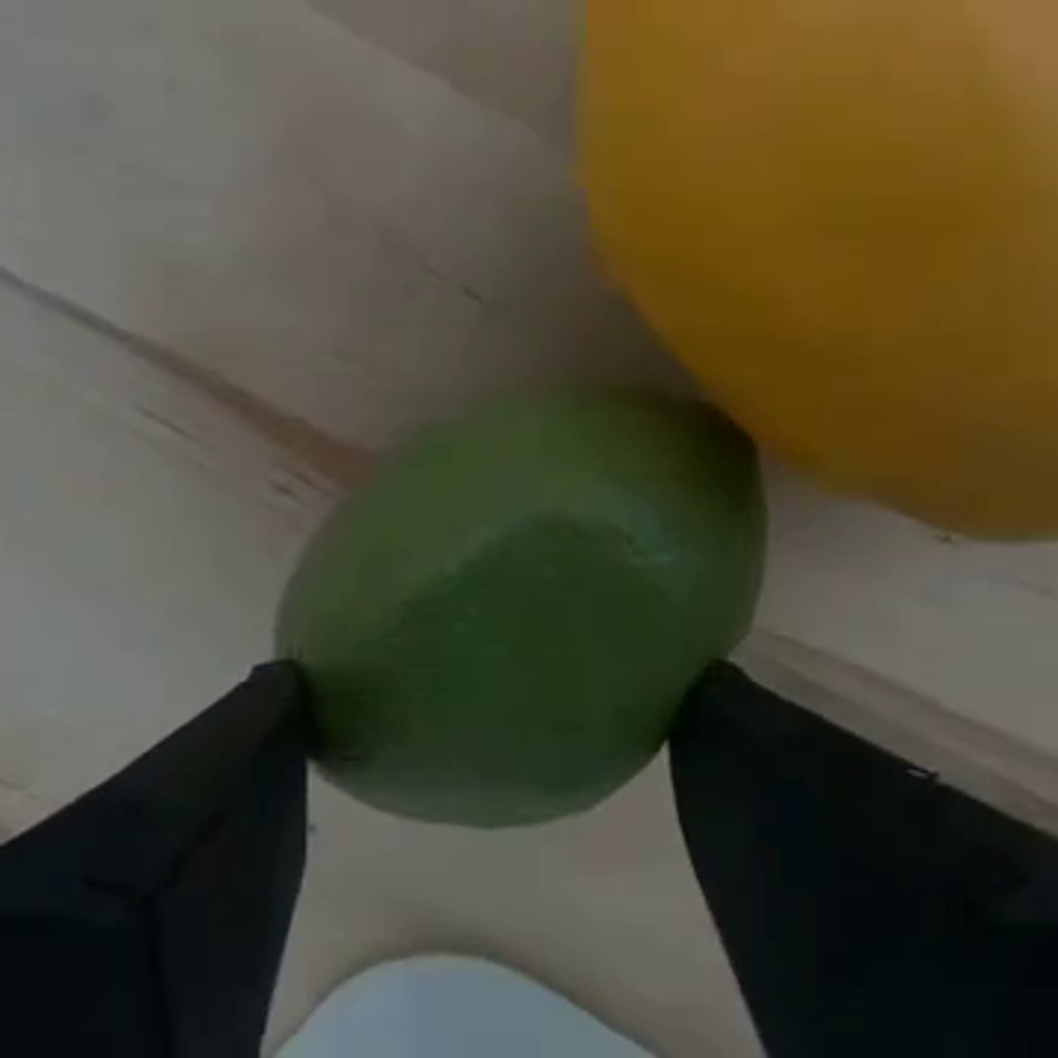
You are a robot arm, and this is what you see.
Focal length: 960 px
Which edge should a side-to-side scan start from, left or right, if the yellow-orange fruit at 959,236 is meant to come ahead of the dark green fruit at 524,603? right
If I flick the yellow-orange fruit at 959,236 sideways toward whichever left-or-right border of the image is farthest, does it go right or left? left
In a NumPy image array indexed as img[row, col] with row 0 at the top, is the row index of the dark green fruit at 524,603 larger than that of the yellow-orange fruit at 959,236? yes
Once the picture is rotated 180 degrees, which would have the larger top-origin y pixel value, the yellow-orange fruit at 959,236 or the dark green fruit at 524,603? the yellow-orange fruit
